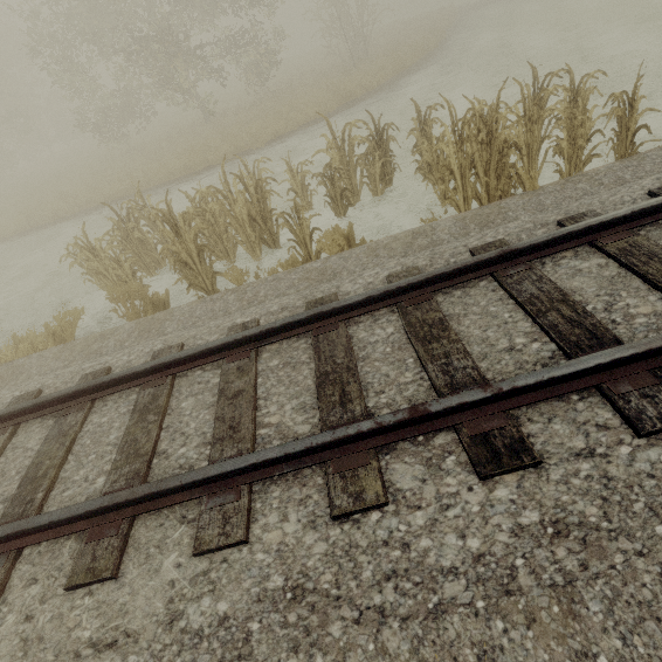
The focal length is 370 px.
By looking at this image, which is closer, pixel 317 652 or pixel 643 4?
pixel 317 652

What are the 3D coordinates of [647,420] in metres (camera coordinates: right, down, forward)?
(1.96, 0.55, 2.37)

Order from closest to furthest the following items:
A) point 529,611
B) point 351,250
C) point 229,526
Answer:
point 529,611 → point 229,526 → point 351,250

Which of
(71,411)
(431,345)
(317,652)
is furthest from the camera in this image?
(71,411)

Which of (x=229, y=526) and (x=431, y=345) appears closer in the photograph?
(x=229, y=526)

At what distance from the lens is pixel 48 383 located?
4.90m

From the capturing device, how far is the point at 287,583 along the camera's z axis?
2381 millimetres

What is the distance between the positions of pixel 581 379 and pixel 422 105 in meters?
13.3

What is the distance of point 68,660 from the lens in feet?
8.07

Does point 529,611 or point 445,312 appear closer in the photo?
point 529,611

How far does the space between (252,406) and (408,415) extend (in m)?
1.48

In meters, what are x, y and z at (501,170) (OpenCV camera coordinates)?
(2.73, -2.59, 5.94)

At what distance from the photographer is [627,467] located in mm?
2273

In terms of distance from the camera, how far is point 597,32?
13.6m

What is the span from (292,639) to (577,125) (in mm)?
7515

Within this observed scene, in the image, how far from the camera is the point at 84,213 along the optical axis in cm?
1571

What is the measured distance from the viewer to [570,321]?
309 cm

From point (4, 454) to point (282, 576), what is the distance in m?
3.66

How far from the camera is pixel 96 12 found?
55.3 ft

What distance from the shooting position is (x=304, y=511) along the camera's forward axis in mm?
2641

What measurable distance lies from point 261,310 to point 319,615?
3198mm

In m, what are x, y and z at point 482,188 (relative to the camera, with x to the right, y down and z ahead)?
(2.47, -2.33, 6.05)

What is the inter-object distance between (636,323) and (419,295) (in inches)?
69.5
